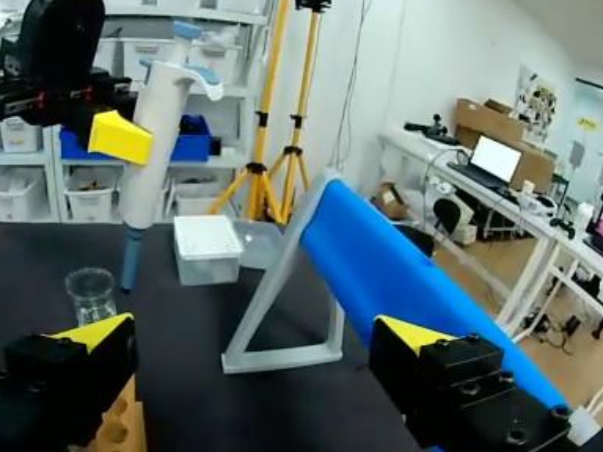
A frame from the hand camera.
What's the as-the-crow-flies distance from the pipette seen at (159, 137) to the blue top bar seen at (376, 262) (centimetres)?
16.3 centimetres
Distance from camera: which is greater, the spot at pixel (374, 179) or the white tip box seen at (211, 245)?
the spot at pixel (374, 179)
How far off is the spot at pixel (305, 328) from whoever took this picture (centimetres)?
49.2 centimetres
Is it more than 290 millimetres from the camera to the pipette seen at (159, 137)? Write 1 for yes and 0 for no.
0
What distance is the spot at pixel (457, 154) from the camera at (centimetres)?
199.5 centimetres
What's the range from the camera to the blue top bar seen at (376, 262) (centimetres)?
22.2 centimetres
